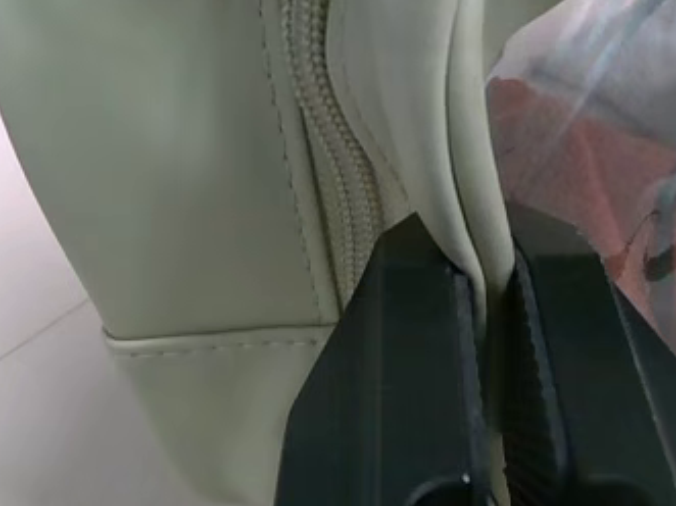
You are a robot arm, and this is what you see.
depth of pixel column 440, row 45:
71 millimeters
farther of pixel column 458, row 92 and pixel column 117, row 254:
pixel column 117, row 254
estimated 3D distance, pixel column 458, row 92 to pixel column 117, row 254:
68 millimeters
